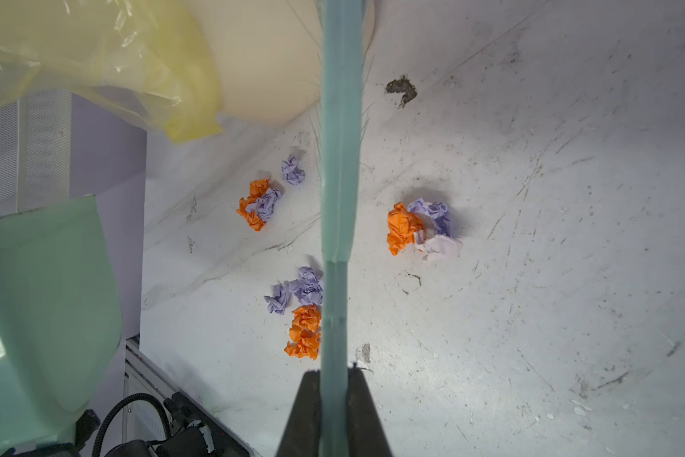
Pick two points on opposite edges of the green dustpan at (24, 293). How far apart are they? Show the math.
Real span ≈ 11.5 cm
Endpoints: (9, 215), (53, 438)
Apparent span = √((53 - 9)² + (438 - 215)²) = 227 px
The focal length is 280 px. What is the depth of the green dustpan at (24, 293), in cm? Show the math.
Distance from the camera = focal length × real span / apparent span = 280 × 11.5 / 227 = 14.2 cm
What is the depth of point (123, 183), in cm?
56.8
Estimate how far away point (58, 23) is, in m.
0.138
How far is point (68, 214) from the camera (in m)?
0.196
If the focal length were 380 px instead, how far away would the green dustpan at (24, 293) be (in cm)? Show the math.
Distance from the camera = focal length × real span / apparent span = 380 × 11.5 / 227 = 19.3 cm
